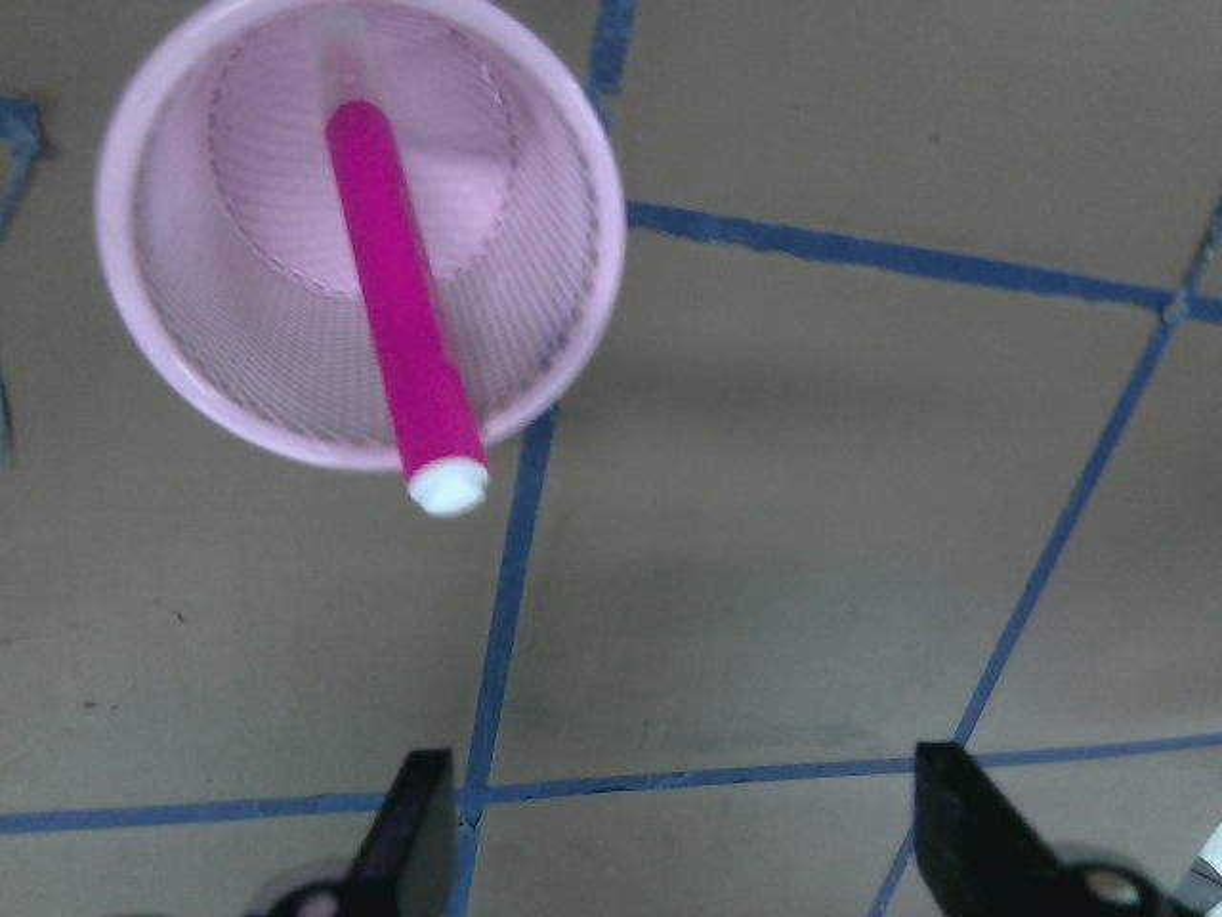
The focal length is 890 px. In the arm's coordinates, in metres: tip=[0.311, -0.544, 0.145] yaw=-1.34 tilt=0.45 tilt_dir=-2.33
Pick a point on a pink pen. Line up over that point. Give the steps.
Pink pen: at (443, 457)
Spot straight below the gripper: (528, 426)
Gap right in the image ≈ -0.033 m
Gap up in the image ≈ 0.052 m, ignoring height (the point only appears below the landing spot because of the viewpoint)
Image right, in the arm's axes = (cos(yaw), sin(yaw)) = (cos(-1.34), sin(-1.34)) = (0.229, -0.973)
Image up, in the arm's axes = (-sin(yaw), cos(yaw)) = (0.973, 0.229)
Move = gap right · image right + gap up · image up = -0.033 · (0.229, -0.973) + 0.052 · (0.973, 0.229) = (0.043, 0.044) m
New position = tip + move = (0.311, -0.544) + (0.043, 0.044) = (0.354, -0.500) m
Distance to move = √(0.043² + 0.044²) = 0.062 m
Lined up before moving (within 0.02 m)? 0.062 ≥ 0.02, so no
